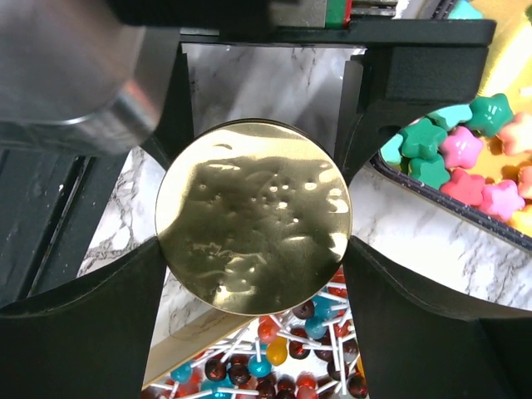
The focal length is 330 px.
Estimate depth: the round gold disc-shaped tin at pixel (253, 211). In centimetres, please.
I'd say 13.3 cm.
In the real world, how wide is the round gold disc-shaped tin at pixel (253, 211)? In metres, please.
About 0.080 m.
